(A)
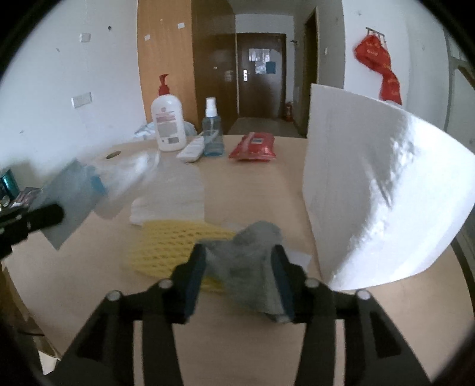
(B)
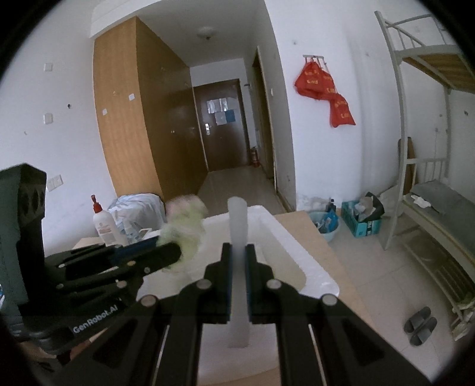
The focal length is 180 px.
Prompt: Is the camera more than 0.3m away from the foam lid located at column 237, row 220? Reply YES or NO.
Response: NO

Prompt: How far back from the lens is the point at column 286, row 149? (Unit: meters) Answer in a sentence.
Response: It's roughly 1.63m from the lens.

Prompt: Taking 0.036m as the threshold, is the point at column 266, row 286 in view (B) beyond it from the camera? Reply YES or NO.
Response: YES

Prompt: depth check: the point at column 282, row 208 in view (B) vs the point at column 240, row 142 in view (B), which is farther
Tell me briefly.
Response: The point at column 240, row 142 in view (B), I'd say.

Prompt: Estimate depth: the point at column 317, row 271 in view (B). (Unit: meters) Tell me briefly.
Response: Roughly 0.13m.

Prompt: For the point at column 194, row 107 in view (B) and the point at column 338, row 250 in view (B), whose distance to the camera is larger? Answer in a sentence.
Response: I think the point at column 194, row 107 in view (B).

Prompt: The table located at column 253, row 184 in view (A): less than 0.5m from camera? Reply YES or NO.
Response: YES

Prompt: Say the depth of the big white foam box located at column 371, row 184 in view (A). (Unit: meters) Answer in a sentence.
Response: The camera is 0.09m from the big white foam box located at column 371, row 184 in view (A).

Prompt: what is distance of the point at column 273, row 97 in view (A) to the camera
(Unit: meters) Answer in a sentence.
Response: I'd estimate 3.35m.

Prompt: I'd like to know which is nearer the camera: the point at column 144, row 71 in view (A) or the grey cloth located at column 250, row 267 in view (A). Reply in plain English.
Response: Going with the grey cloth located at column 250, row 267 in view (A).

